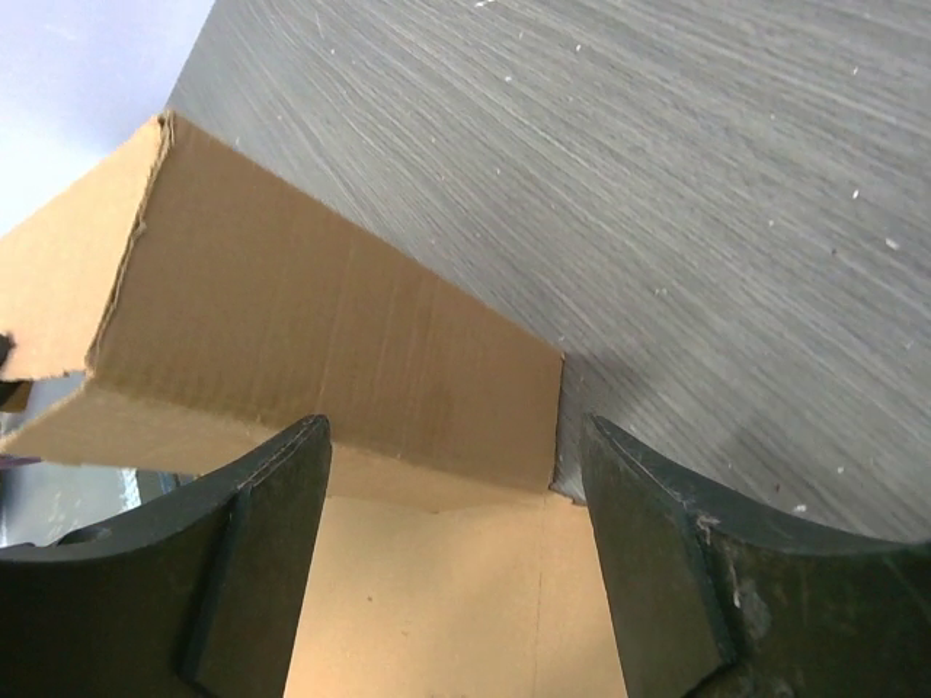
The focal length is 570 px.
The cardboard seen at (221, 309) is at a depth of 13cm.
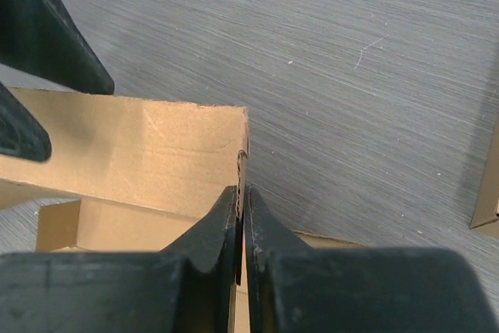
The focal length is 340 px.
The cardboard seen at (497, 212) is at a depth of 26cm.
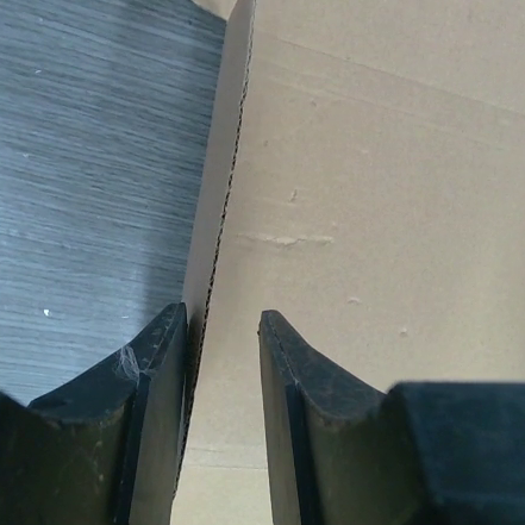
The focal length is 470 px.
The cardboard seen at (417, 208) is at a depth of 24cm.
